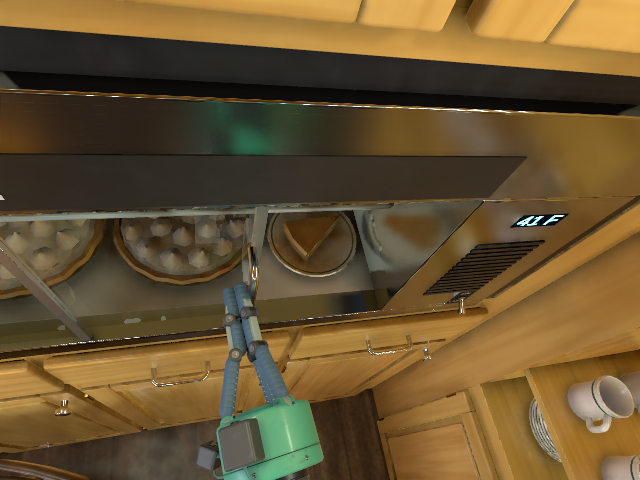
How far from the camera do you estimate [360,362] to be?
1057 millimetres

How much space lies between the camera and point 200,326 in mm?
620

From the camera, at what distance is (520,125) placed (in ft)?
1.045

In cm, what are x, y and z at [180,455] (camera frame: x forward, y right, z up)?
(153.7, -54.9, -84.8)

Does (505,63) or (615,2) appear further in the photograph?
(505,63)

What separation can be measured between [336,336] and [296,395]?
72.8cm

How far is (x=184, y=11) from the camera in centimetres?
20.7

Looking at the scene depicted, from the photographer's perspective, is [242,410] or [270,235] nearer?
[270,235]

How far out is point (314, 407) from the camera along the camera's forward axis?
1.729 metres

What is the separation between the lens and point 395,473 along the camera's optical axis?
152.4 centimetres

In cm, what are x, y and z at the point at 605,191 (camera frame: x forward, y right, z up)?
(44.9, 32.8, 5.6)

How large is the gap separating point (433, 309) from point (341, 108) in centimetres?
57.2

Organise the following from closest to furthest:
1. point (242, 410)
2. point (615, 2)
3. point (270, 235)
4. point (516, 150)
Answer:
point (615, 2) < point (516, 150) < point (270, 235) < point (242, 410)

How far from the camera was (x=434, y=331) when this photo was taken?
88.1cm

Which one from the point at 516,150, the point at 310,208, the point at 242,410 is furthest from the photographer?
the point at 242,410

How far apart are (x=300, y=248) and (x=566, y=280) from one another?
518 mm

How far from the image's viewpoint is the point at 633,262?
632mm

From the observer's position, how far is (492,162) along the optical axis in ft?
1.164

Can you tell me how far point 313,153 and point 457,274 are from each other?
1.252ft

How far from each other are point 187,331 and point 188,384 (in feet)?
1.209

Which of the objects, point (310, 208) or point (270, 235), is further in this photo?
point (270, 235)

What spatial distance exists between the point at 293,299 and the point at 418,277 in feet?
0.717

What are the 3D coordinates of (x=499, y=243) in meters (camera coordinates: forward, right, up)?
(0.524, 0.241, -0.005)
